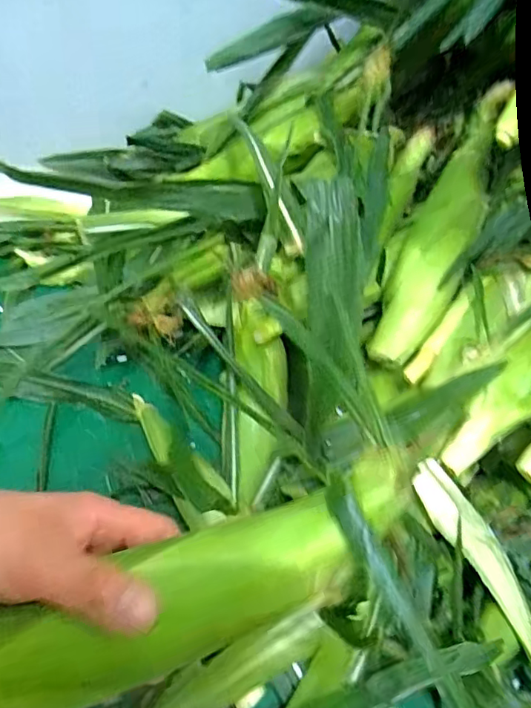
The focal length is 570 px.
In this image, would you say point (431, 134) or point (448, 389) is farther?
point (431, 134)

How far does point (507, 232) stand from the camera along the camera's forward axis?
20.30 inches

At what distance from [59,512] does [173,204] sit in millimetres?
291

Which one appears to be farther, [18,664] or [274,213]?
[274,213]

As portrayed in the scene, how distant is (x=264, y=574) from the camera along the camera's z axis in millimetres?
242

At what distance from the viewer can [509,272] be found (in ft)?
1.65

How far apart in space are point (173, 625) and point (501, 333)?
1.227 feet

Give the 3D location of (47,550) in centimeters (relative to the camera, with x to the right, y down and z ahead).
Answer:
(-9.0, 8.1, 23.4)

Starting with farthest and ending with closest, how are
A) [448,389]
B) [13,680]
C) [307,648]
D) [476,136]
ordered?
[476,136]
[448,389]
[307,648]
[13,680]

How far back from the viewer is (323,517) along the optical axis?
256mm

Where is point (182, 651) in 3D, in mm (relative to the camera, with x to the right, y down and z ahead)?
(-35, 126, 241)

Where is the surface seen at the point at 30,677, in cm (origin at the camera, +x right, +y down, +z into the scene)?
(-9.4, 13.0, 22.8)

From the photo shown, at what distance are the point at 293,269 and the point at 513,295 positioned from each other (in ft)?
0.67

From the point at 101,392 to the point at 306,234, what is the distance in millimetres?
264

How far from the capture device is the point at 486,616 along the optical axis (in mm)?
454

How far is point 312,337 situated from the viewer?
423mm

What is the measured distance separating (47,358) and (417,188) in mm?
411

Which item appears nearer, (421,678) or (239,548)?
(239,548)

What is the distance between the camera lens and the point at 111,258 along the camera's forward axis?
0.58m

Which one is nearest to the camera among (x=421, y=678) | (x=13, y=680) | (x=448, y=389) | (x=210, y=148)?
(x=13, y=680)

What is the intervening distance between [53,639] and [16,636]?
1.5 centimetres

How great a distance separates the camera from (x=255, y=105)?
60.8cm

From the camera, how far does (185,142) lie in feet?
2.13
